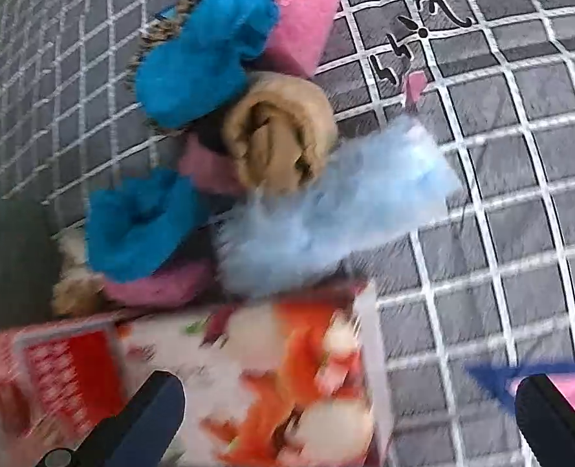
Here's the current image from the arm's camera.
**Pixel (424, 271) vs pixel (94, 127): is the first one nearer the camera? Reply YES or NO.**
YES.

**Which has the larger depth value, pixel (524, 175) or pixel (154, 448)?**
Pixel (524, 175).

**What's the distance to pixel (409, 450) from the camera position in cm?**
Roughly 24.7 cm.

**What's the distance to pixel (449, 15) from the camera position in cm?**
Roughly 22.8 cm.

**Depth reading at pixel (125, 341) in cm?**
Roughly 25.2 cm.

